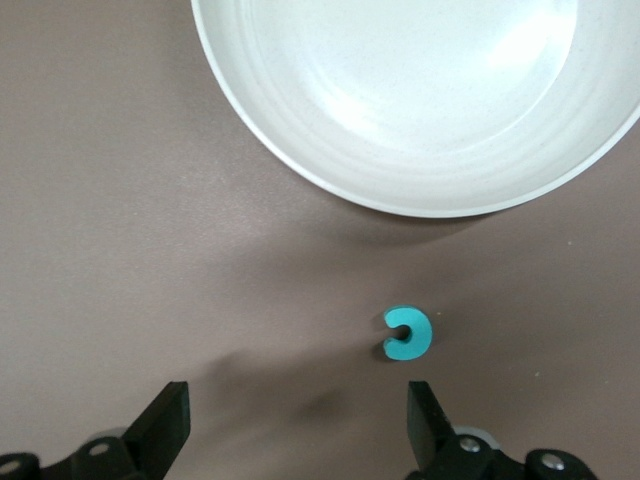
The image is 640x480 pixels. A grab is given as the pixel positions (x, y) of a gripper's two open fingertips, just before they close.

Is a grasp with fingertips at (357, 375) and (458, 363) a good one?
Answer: No

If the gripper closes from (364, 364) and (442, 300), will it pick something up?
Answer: Yes

